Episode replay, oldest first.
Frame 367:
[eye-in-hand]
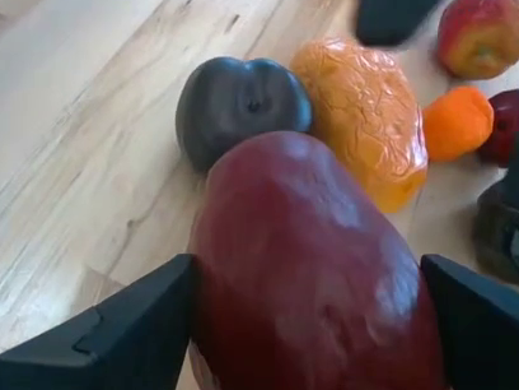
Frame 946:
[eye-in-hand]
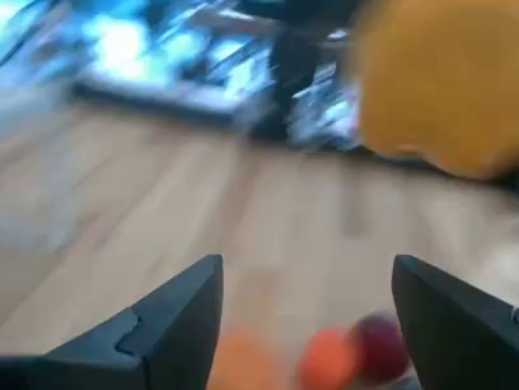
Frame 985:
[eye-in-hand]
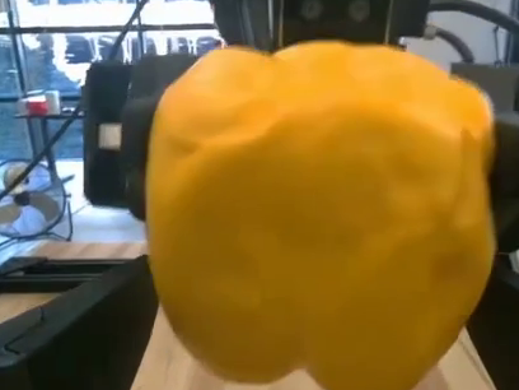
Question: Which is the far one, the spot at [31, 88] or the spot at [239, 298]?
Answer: spot at [31, 88]

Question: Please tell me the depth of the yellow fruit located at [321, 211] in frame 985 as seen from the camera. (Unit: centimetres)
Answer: 7.1

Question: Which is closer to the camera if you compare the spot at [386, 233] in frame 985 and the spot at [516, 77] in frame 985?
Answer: spot at [386, 233] in frame 985

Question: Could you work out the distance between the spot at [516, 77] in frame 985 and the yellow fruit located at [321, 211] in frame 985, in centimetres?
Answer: 9.8

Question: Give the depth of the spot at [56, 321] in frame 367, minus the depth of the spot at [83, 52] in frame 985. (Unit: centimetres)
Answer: -397.7

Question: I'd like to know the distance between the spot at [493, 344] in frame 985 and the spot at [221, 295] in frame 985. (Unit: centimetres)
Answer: 6.2

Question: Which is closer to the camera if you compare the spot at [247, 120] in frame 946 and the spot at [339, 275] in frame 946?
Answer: spot at [339, 275] in frame 946

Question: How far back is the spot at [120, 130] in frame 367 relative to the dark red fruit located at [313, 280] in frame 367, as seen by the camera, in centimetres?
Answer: 11.5

